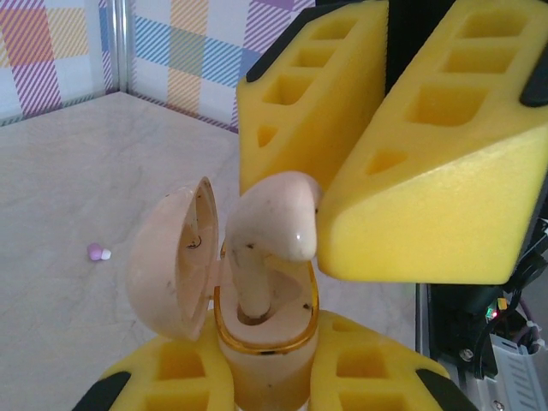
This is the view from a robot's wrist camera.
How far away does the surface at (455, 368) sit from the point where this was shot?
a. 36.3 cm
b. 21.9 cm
a.
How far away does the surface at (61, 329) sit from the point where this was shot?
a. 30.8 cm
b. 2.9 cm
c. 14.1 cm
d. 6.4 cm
a.
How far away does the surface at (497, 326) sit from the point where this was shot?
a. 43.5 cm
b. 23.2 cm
a.
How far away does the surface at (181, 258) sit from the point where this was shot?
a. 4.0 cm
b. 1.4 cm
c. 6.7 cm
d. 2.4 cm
c.
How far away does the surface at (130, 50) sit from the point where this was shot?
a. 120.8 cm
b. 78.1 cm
b.
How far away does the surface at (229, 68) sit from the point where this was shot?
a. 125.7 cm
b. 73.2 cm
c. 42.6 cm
b.
